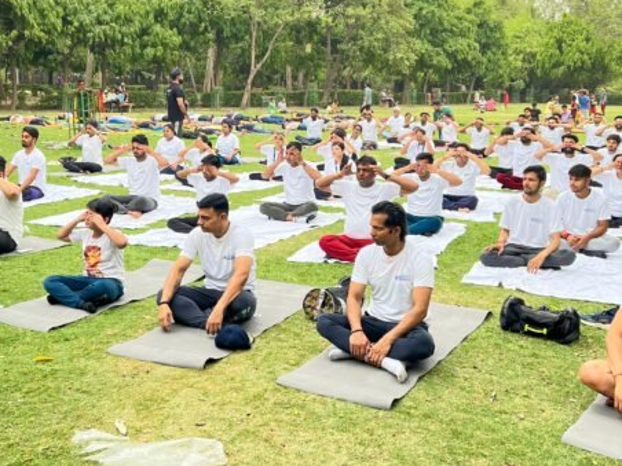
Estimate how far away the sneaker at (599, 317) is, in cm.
632.4
